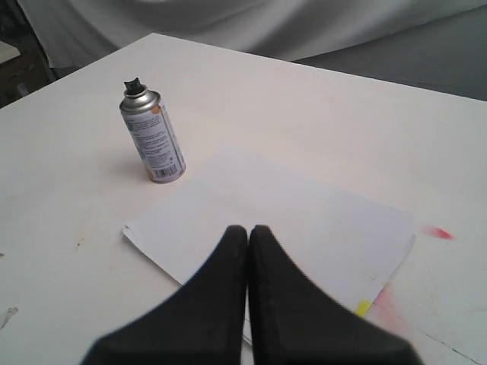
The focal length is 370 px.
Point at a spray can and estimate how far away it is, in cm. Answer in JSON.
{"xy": [142, 108], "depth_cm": 49.4}
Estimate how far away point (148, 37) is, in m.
1.09
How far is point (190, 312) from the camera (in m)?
0.07
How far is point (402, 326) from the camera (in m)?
0.36
